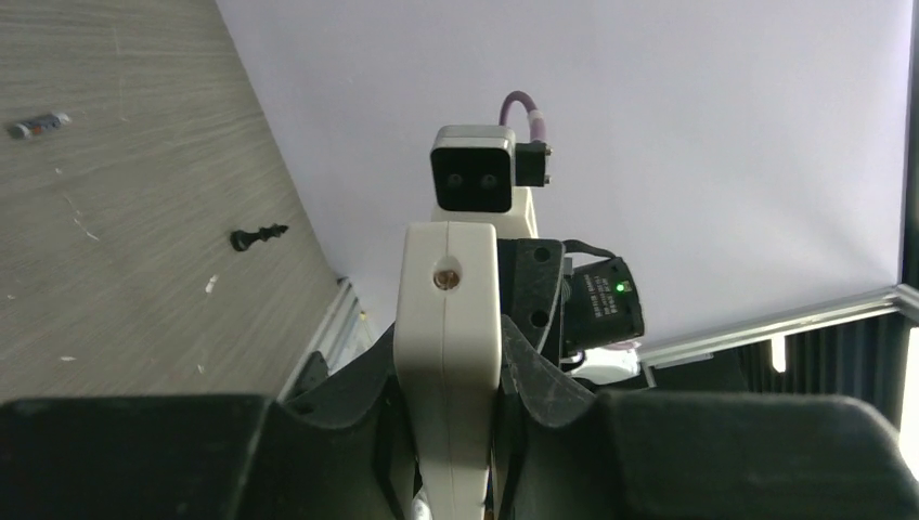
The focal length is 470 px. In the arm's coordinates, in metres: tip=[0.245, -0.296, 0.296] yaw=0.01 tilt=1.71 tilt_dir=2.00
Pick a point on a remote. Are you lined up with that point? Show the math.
Remote: pixel (450, 314)
Where the gripper would land, going straight down: left of the picture
Gap right in the picture ≈ -0.033 m (measured in the arm's xy plane; from this camera angle, the point appears right of the landing spot)
Gap up in the picture ≈ -0.054 m
Picture right, in the arm's axes = (cos(yaw), sin(yaw)) = (cos(0.01), sin(0.01)) = (1.000, 0.010)
Picture up, in the arm's axes = (-sin(yaw), cos(yaw)) = (-0.010, 1.000)
Move = gap right × picture right + gap up × picture up = -0.033 × (1.000, 0.010) + (-0.054) × (-0.010, 1.000) = (-0.032, -0.054) m
Goal = tip + move = (0.245, -0.296) + (-0.032, -0.054) = (0.213, -0.350) m
Distance to move = √((-0.032)² + (-0.054)²) = 0.063 m
Lined up (within 0.02 m)? 0.063 ≥ 0.02, so no
